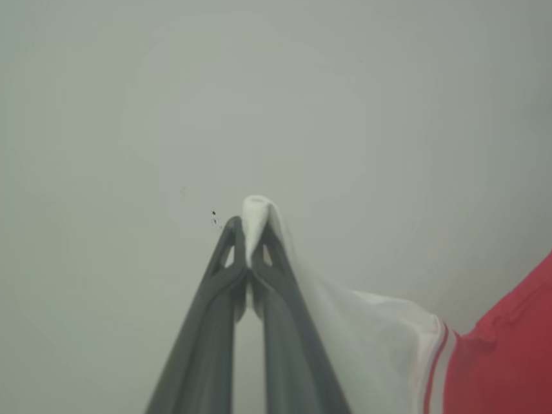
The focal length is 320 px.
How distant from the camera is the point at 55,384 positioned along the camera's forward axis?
0.397m

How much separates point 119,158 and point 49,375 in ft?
0.995

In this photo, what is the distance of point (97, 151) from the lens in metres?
0.373

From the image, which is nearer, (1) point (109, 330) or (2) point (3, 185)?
(2) point (3, 185)

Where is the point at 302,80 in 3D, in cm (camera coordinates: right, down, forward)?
(3.6, -16.8, 41.7)

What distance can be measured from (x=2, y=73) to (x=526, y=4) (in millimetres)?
712

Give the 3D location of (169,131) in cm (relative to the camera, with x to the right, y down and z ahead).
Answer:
(-13.3, -9.5, 38.9)

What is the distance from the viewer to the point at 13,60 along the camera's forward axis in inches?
13.49

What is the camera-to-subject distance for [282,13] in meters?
0.405

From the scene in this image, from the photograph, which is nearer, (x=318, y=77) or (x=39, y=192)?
(x=39, y=192)

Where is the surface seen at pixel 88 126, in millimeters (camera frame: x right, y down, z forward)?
(-226, -98, 368)

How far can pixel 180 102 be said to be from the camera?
0.388 metres

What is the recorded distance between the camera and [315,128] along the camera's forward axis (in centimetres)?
42.7

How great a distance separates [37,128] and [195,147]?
0.613 feet

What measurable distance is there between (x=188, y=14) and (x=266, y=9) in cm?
9.9

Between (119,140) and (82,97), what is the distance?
0.067 meters

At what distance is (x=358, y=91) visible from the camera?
1.438ft

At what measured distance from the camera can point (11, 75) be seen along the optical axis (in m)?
0.344

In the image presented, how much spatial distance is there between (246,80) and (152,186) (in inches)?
7.13

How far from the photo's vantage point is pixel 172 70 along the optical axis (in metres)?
0.382
